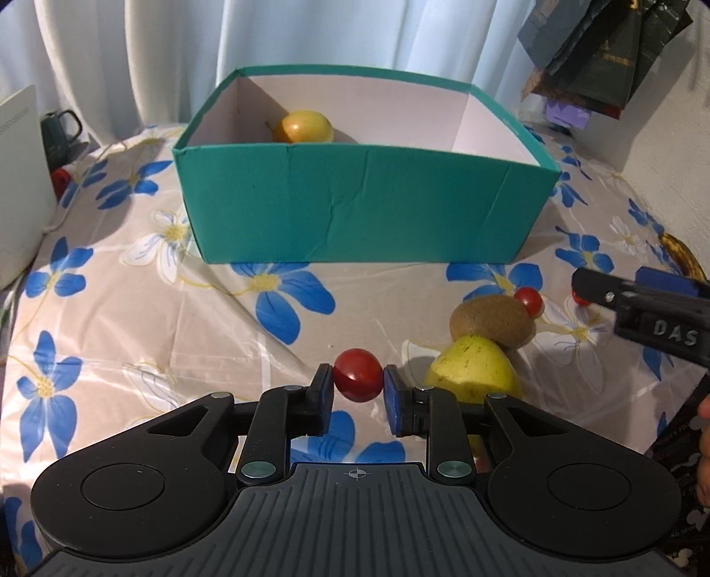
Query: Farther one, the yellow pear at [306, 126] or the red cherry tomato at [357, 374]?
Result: That's the yellow pear.
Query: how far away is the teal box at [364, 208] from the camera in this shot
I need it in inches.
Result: It's roughly 8.9 in from the lens.
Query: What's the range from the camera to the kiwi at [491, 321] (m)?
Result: It's 0.215 m away.
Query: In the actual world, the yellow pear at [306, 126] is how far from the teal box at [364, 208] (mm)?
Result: It's about 161 mm.
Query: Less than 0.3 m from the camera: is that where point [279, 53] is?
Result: no
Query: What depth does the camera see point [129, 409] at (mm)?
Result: Maybe 177 mm.
